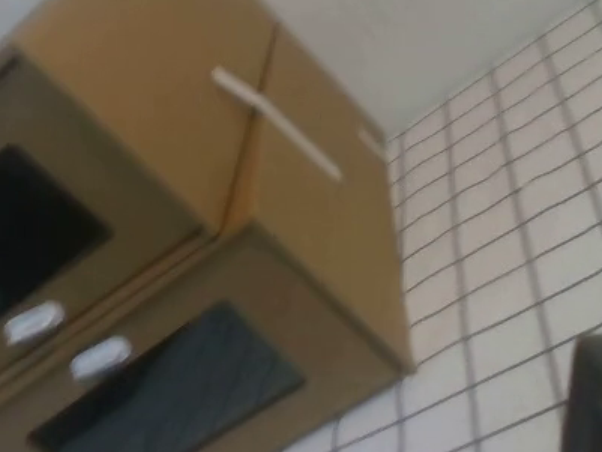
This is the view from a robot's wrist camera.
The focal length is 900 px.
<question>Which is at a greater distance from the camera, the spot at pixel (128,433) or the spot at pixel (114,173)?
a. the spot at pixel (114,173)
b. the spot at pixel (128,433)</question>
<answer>b</answer>
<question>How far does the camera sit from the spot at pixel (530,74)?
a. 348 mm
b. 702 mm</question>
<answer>b</answer>
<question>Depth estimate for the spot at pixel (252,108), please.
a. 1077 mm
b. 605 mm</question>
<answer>b</answer>
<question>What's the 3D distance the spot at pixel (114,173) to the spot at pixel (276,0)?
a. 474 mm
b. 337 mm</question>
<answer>b</answer>
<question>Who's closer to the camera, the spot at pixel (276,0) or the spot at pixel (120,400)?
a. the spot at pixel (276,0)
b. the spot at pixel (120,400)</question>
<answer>b</answer>
